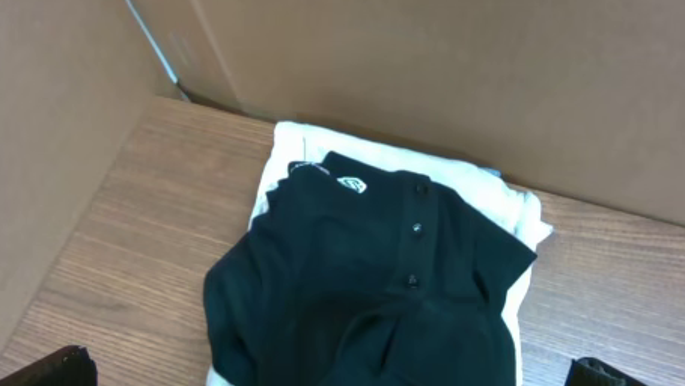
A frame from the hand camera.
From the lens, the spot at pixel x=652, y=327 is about 18.2 in away.
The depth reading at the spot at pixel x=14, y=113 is 17.2 in.
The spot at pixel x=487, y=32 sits 14.5 in from the camera.
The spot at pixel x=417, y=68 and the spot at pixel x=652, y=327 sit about 13.0 in from each other.
